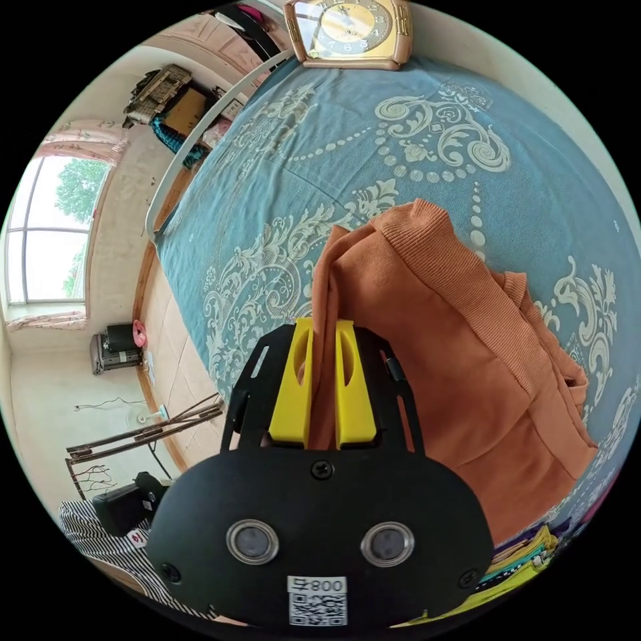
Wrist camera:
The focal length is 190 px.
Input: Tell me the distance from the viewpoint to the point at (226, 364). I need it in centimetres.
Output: approximately 36.0 centimetres
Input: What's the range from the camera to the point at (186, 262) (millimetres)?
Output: approximately 430 millimetres
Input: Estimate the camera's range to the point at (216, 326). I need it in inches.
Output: approximately 14.6 inches
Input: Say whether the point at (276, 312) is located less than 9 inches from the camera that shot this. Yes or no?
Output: no
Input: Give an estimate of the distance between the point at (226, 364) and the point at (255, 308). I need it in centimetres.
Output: approximately 14.6 centimetres
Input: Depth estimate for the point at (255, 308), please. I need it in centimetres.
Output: approximately 32.0 centimetres
